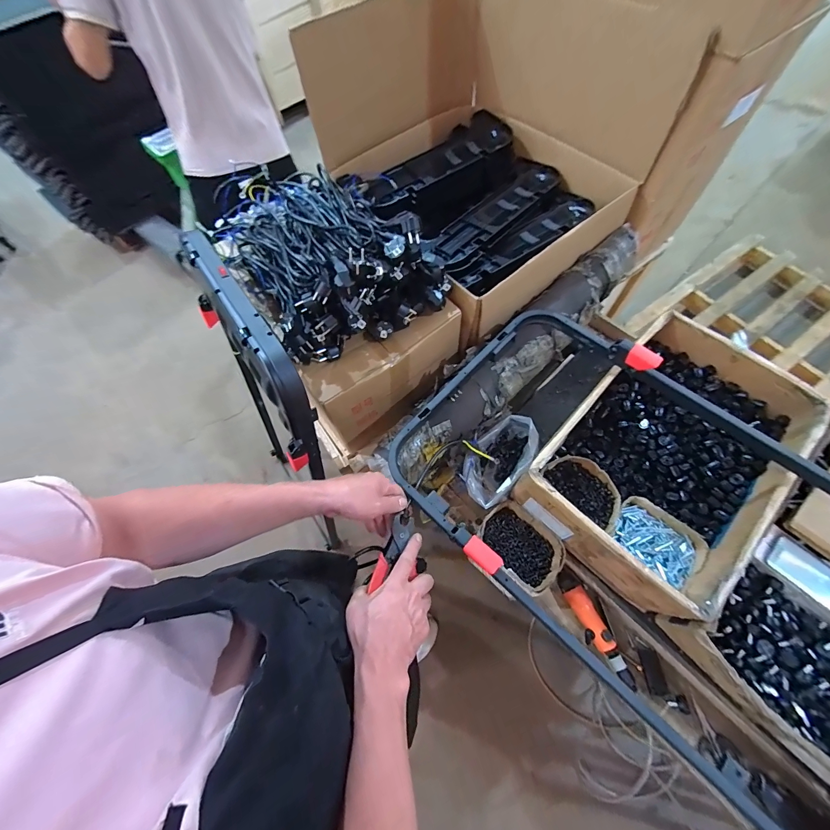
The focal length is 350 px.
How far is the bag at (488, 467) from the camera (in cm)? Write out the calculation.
Endpoints: (530, 417), (471, 498)
Real span ≈ 22.3 cm
Apparent span = √((530 - 471)² + (498 - 417)²) = 100 px
Depth = focal length × real span / apparent span = 350 × 22.3 / 100 = 78.0 cm
